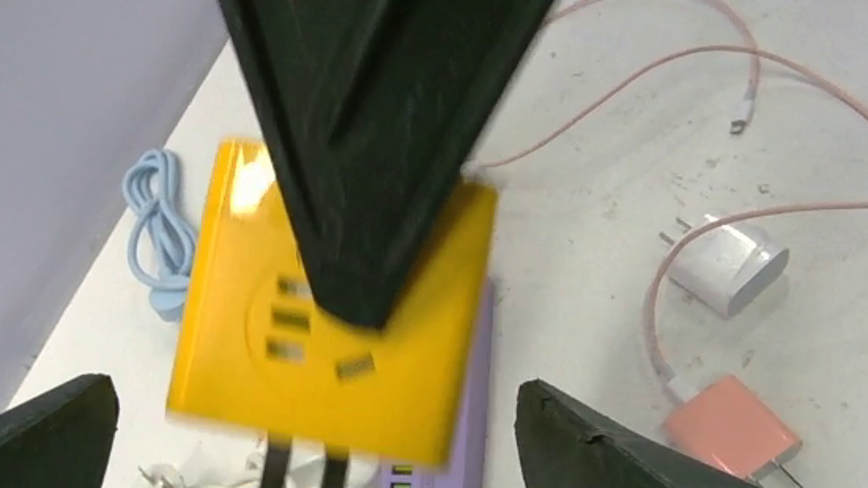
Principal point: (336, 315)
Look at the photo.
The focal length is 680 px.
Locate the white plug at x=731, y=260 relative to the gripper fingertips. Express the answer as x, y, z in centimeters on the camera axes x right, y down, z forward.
20.8, -4.5, 19.7
